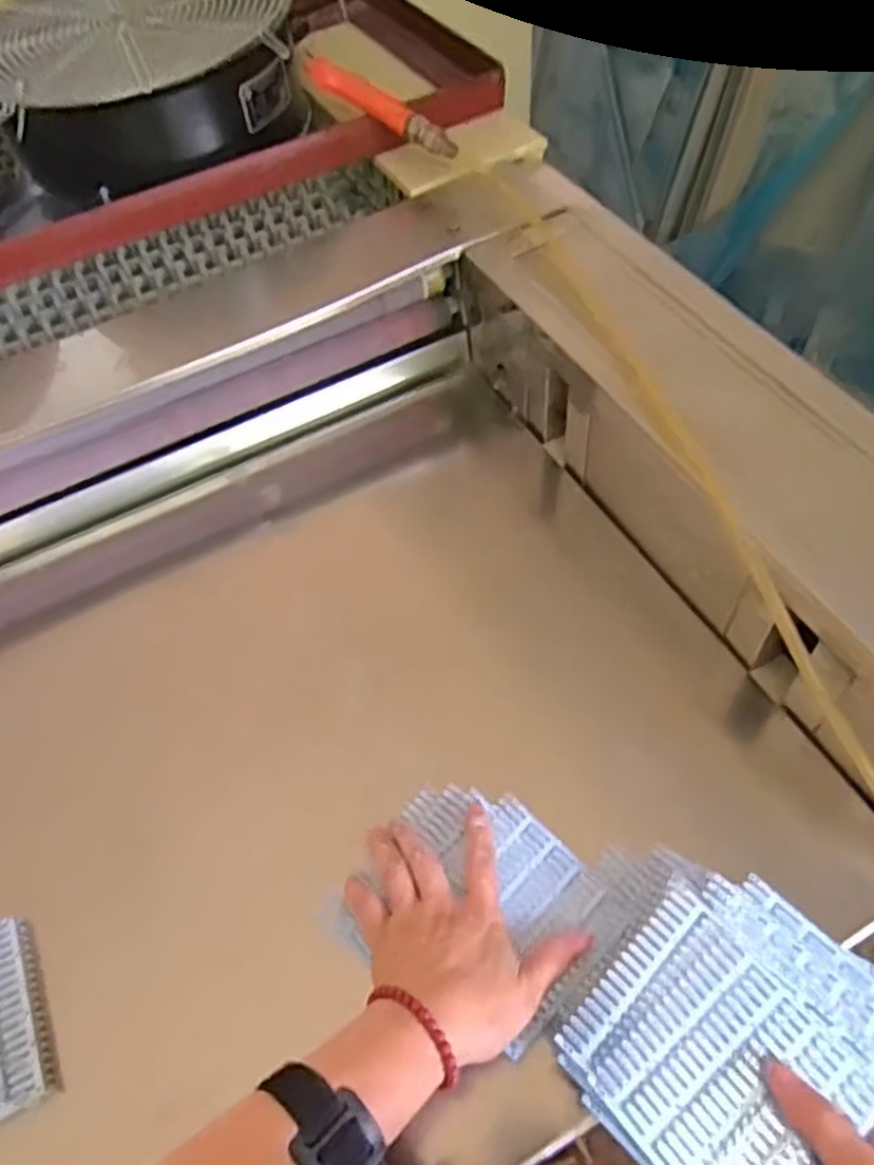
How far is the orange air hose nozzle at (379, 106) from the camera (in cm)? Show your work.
Edge pixels: (301, 62), (457, 150)
Physical span: about 17.1 cm
Span in pixels = sqrt((457 - 301)^2 + (150 - 62)^2) = 179 px
Focal length: about 780 px
Depth = focal length * physical span / span in pixels = 780 * 17.1 / 179 = 74.5 cm
